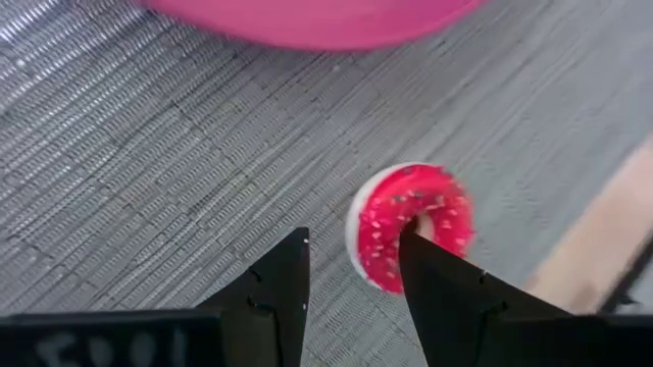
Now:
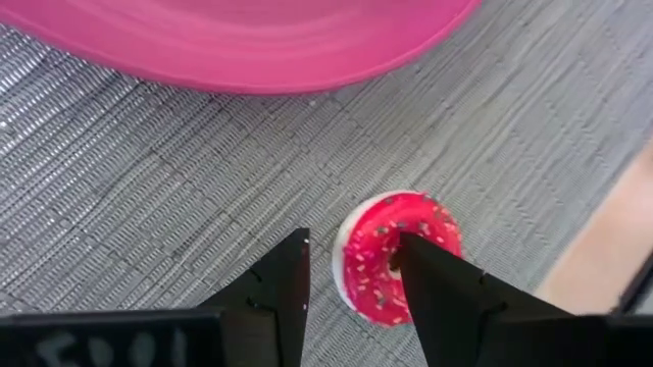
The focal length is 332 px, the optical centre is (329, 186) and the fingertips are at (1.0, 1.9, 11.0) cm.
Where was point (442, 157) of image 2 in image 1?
[457, 134]
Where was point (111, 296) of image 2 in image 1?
[126, 249]
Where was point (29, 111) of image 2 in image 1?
[48, 51]
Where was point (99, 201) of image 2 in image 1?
[117, 151]
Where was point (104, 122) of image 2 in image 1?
[126, 70]
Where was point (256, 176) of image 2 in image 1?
[276, 138]
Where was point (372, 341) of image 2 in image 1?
[377, 310]
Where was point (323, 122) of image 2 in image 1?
[346, 89]
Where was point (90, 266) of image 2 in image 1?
[105, 217]
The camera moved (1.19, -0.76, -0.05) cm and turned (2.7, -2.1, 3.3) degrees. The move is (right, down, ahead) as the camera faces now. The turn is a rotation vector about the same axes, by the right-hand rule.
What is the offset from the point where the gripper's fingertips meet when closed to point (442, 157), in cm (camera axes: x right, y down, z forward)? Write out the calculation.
Match in image 1: (457, 134)
Lens distortion: small
Without the rotation = (457, 134) rotated by (-2.7, 2.1, -3.3) degrees = (467, 142)
Shift in x = 467 - 442 = 25 px
Pixels from centre = 467 - 329 = 138 px
Depth = (focal length * move right - pixels from centre * move ahead) / shift = (332 * 1.19 - 138 * (-0.05)) / 25 = (395.08 - (-6.9)) / 25 = 401.98 / 25 = 16.1 cm
Right of the camera = (x - centre x) * depth / focal length = (442 - 329) * 16.1 / 332 = 5.5 cm
Down from the camera = (y - centre y) * depth / focal length = (157 - 186) * 16.1 / 332 = -1.4 cm
Offset = (right, down, depth) - fingertips = (5.5, -1.4, 16.1) - (1.0, 1.9, 11.0) = (4.5, -3.3, 5.1) cm
Between the fingers? no
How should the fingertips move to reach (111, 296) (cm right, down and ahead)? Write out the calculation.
Match in image 1: (126, 249)
Lens distortion: small
Without the rotation = (126, 249) rotated by (-2.7, 2.1, -3.3) degrees = (145, 275)
Shift in x = 145 - 111 = 34 px
Pixels from centre = 145 - 329 = -184 px
Depth = (focal length * move right - pixels from centre * move ahead) / shift = (332 * 1.19 - (-184) * (-0.05)) / 34 = (395.08 - 9.2) / 34 = 385.88 / 34 = 11.3 cm
Right of the camera = (x - centre x) * depth / focal length = (111 - 329) * 11.3 / 332 = -7.4 cm
Down from the camera = (y - centre y) * depth / focal length = (296 - 186) * 11.3 / 332 = 3.7 cm
Offset = (right, down, depth) - fingertips = (-7.4, 3.7, 11.3) - (1.0, 1.9, 11.0) = (-8.4, 1.8, 0.3) cm
Between the fingers? no
